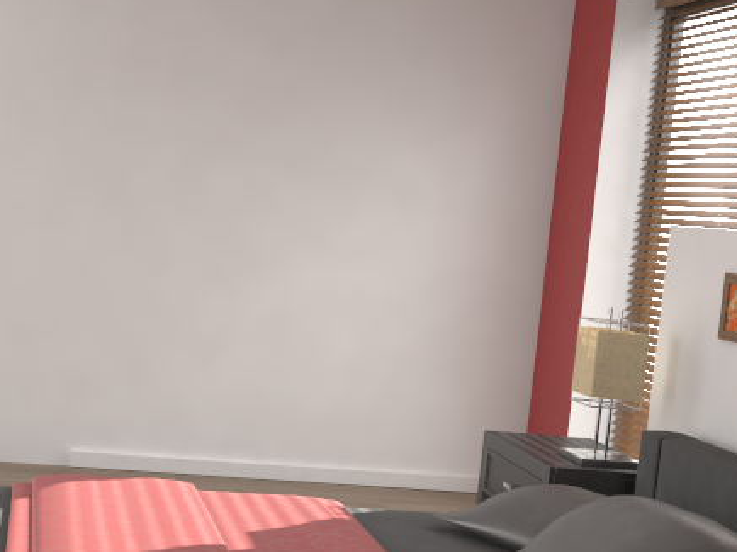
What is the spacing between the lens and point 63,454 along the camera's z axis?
19.9 ft

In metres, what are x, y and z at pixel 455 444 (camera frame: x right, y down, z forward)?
(0.37, 0.71, 6.40)

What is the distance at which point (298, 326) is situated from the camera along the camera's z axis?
20.4 feet

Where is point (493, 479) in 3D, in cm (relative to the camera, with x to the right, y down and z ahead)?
(43, 69, 512)

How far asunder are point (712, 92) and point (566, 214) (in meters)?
0.95

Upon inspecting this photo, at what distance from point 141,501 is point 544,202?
10.2 feet

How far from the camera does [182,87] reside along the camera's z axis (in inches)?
239

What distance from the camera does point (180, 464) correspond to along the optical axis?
6.14 meters

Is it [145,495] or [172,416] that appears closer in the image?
[145,495]

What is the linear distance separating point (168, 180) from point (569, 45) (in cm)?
180

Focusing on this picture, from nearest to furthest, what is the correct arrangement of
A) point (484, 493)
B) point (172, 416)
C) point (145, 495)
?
point (145, 495) < point (484, 493) < point (172, 416)

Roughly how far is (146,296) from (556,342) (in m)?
1.68

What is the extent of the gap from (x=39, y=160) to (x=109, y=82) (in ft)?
1.35

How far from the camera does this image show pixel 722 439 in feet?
14.5

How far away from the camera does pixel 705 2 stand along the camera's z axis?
18.3 feet

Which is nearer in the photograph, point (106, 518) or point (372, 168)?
point (106, 518)

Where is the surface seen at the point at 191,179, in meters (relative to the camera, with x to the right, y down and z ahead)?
(-0.71, -0.39, 6.10)

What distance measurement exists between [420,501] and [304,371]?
0.72m

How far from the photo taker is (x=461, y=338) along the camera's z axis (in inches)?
251

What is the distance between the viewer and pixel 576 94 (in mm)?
6265

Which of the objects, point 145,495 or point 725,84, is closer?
point 145,495

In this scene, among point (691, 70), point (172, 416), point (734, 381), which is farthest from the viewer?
point (172, 416)

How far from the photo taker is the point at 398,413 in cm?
634
